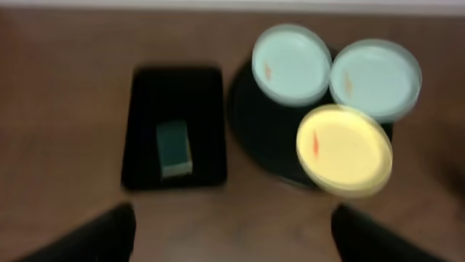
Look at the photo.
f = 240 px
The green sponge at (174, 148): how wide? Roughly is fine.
around 64 mm
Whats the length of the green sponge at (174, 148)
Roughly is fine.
around 117 mm
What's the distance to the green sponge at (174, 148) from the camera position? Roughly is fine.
around 477 mm
